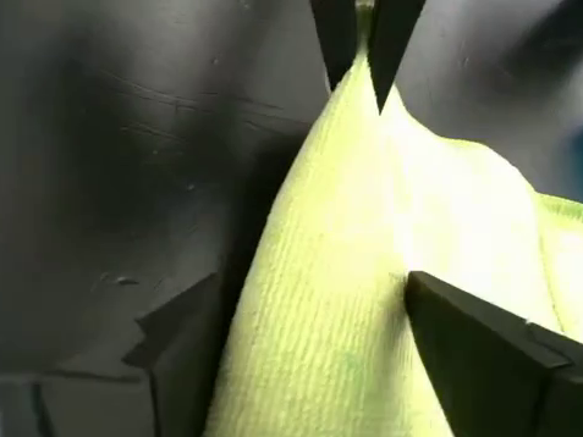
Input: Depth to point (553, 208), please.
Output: About 17.6cm.
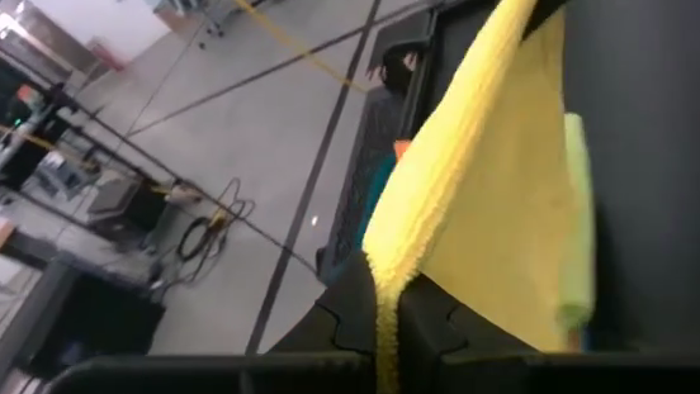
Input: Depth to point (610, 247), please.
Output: About 31.6cm.
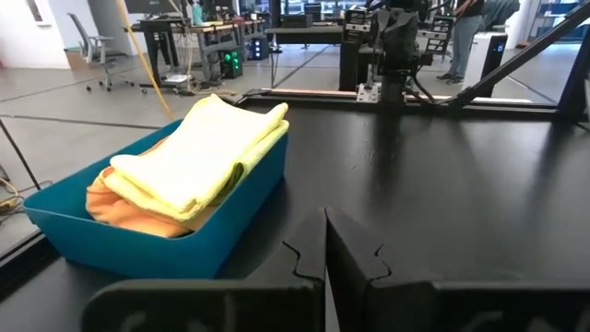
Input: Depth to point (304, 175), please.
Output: About 43.8cm.
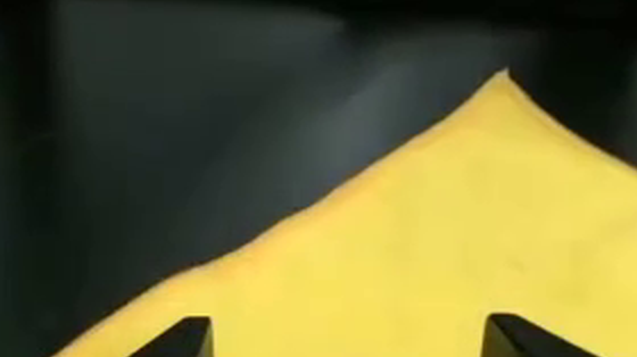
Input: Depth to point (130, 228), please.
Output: About 26.0cm.
